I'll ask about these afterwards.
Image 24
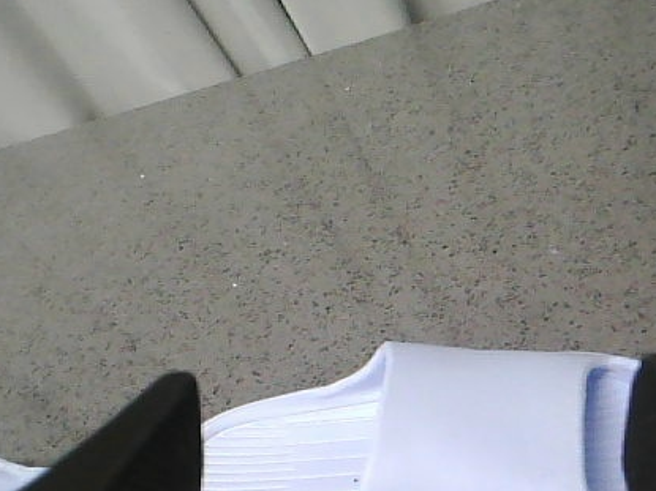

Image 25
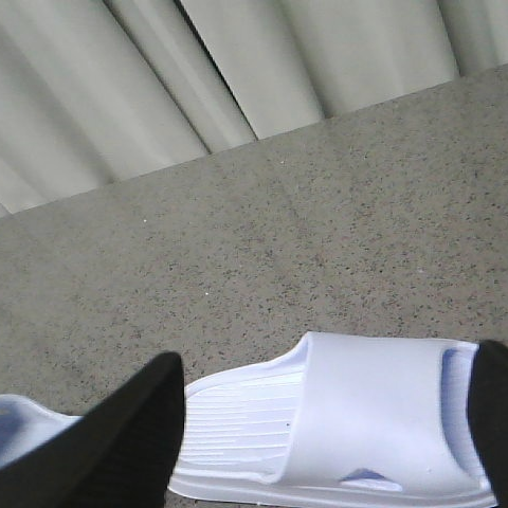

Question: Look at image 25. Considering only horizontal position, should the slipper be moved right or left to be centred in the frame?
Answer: left

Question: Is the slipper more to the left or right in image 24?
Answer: right

